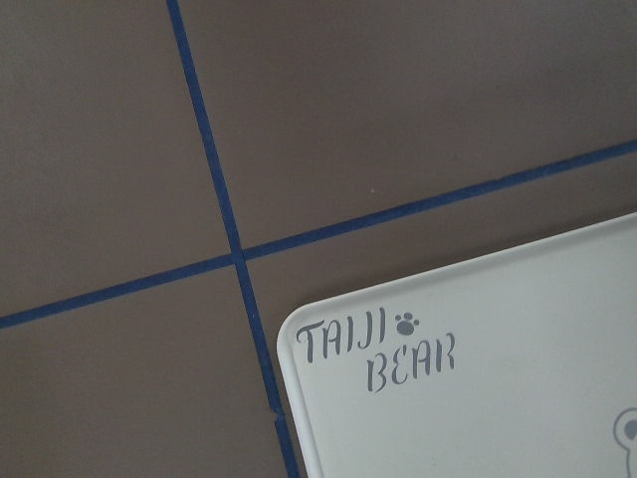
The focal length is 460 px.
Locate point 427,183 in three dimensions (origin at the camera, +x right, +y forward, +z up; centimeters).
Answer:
(9.7, 41.4, 5.2)

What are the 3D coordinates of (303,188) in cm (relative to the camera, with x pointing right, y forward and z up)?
(-1.4, 41.4, 4.7)

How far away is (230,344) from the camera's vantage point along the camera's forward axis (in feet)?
1.32

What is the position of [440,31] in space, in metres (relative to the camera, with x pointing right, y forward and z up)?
(0.112, 0.426, 0.193)

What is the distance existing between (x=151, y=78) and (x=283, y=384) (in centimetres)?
30.0

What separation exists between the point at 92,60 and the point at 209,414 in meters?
0.34

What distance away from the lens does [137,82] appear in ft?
1.39

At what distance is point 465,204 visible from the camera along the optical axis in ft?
1.35

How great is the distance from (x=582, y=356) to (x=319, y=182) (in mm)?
272

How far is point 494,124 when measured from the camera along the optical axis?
1.371ft

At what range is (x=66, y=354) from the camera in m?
0.40

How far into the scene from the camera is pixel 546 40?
0.42 meters

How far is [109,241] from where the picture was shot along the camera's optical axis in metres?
0.41

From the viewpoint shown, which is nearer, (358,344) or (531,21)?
(358,344)

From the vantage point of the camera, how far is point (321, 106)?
16.55 inches

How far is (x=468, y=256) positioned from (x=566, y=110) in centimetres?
16.2

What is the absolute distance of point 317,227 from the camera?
41.1 centimetres

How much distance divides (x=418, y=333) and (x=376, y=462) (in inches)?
4.49

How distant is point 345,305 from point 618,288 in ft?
0.78

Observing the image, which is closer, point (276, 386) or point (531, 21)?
point (276, 386)
